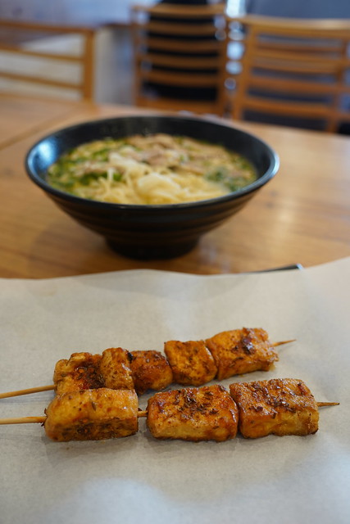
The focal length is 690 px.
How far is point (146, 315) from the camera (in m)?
0.50
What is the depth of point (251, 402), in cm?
43.7
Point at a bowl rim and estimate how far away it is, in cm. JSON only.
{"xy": [150, 207], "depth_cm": 48.1}
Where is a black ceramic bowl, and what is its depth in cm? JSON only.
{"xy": [151, 219], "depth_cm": 49.0}
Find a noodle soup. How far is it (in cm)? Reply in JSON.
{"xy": [151, 169], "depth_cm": 57.6}
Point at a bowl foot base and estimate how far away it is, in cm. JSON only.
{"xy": [152, 250], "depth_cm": 55.1}
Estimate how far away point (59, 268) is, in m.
0.55
